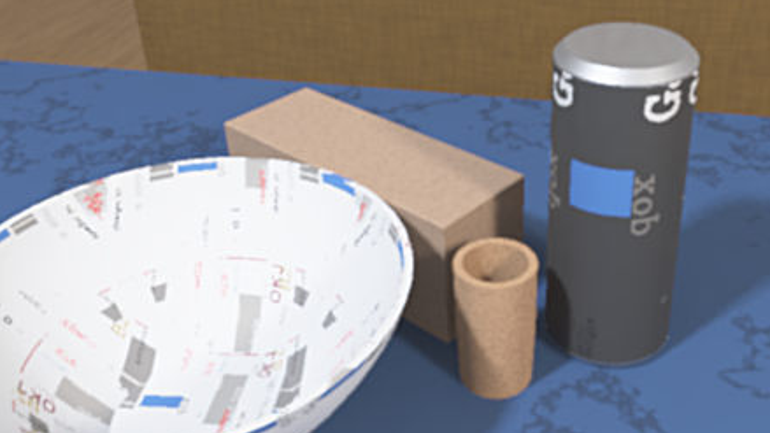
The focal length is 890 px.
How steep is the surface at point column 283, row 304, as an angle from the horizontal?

about 49 degrees

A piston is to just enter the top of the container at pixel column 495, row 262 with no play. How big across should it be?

about 2.6 cm

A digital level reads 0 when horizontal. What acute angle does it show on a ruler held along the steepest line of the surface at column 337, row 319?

about 50 degrees

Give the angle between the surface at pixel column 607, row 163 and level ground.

about 90 degrees

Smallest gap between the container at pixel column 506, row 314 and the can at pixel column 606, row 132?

about 1.3 cm

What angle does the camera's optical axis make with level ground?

about 33 degrees

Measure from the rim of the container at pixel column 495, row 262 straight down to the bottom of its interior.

about 5.1 cm

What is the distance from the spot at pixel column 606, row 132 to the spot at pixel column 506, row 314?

about 7.8 cm

